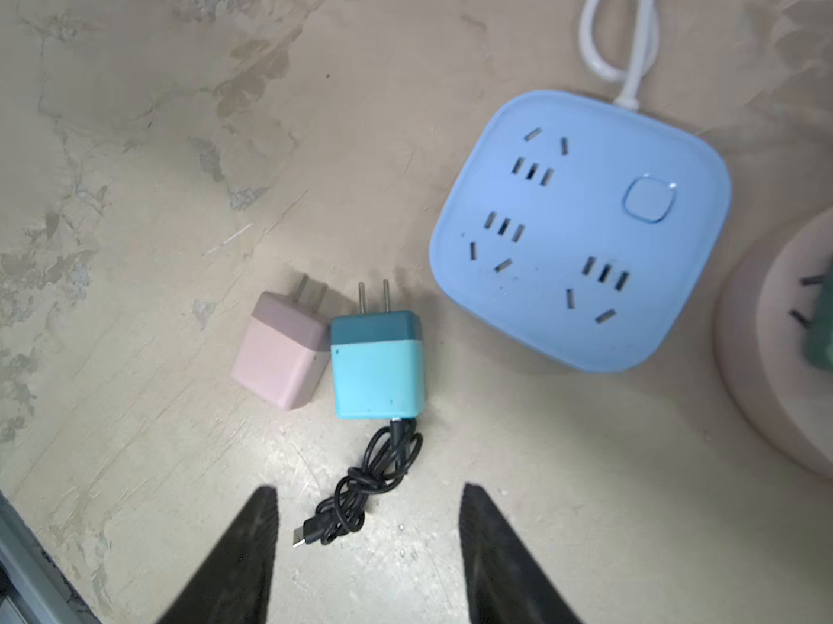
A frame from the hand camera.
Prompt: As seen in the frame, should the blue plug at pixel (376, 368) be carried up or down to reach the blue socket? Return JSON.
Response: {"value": "up"}

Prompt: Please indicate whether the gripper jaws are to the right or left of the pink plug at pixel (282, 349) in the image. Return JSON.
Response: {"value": "right"}

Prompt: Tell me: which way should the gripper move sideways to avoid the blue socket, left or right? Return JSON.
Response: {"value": "left"}

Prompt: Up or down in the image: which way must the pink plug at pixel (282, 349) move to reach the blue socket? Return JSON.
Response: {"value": "up"}

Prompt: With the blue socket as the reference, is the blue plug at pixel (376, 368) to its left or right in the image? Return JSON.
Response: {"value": "left"}

